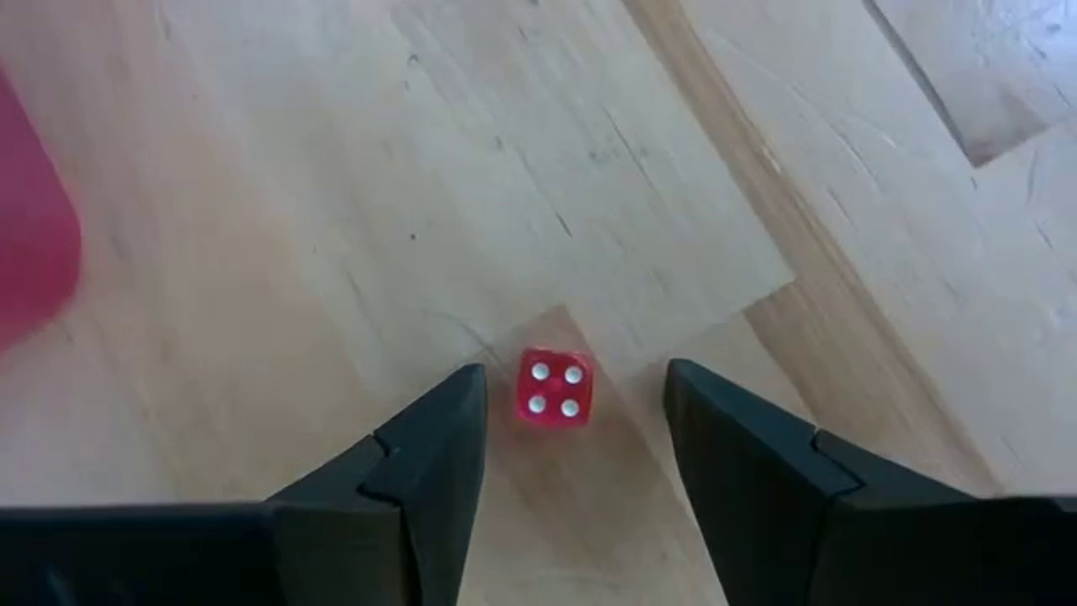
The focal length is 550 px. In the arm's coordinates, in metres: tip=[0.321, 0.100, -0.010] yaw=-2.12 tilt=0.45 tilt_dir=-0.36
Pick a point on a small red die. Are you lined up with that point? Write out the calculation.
Small red die: pixel (556, 384)
Spot straight below the gripper: (588, 394)
Gap right in the image ~ -0.006 m
Gap up in the image ~ 0.002 m
Image right, in the arm's axes = (cos(yaw), sin(yaw)) = (cos(-2.12), sin(-2.12)) = (-0.522, -0.853)
Image up, in the arm's axes = (-sin(yaw), cos(yaw)) = (0.853, -0.522)
Move = gap right * image right + gap up * image up = -0.006 * (-0.522, -0.853) + 0.002 * (0.853, -0.522) = (0.005, 0.004) m
New position = tip + move = (0.321, 0.100) + (0.005, 0.004) = (0.326, 0.104) m
Length of the move = sqrt(0.005**2 + 0.004**2) = 0.006 m
Lined up (within 0.02 m)? 0.006 < 0.02, so yes
